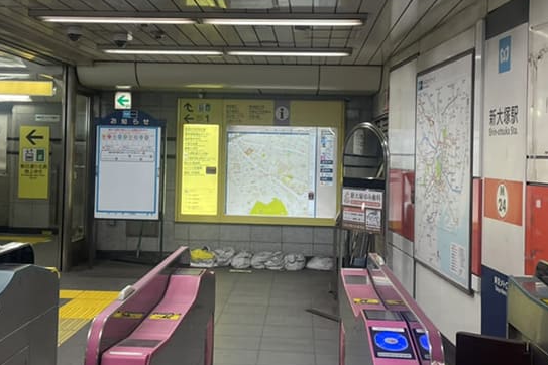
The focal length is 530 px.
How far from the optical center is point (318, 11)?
4.65m

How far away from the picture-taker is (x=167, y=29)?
214 inches

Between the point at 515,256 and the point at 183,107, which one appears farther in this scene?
the point at 183,107

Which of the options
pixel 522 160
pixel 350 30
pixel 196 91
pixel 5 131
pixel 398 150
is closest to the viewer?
pixel 522 160

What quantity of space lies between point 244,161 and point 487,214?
4989 millimetres

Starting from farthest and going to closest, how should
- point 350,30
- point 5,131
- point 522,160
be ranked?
point 5,131 > point 350,30 > point 522,160

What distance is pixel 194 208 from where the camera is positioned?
848 cm

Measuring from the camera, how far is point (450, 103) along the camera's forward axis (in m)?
4.64

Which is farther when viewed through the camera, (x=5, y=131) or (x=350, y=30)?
(x=5, y=131)

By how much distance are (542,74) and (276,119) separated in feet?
17.8

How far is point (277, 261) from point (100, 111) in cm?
370

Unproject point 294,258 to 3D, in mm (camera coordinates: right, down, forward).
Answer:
(300, 1160, 8215)

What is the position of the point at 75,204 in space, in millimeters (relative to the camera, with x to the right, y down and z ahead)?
(-2992, 320, 7931)

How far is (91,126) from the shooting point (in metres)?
8.17

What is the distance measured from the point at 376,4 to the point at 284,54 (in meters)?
2.30

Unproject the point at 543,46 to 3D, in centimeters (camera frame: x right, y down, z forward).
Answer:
(162, -82, 323)

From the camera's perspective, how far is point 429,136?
5178 millimetres

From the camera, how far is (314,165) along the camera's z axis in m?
8.45

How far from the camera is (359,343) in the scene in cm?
218

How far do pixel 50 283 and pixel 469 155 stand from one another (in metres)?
3.17

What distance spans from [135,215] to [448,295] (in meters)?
4.44

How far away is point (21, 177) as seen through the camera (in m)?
10.6

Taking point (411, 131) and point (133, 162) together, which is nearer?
point (411, 131)
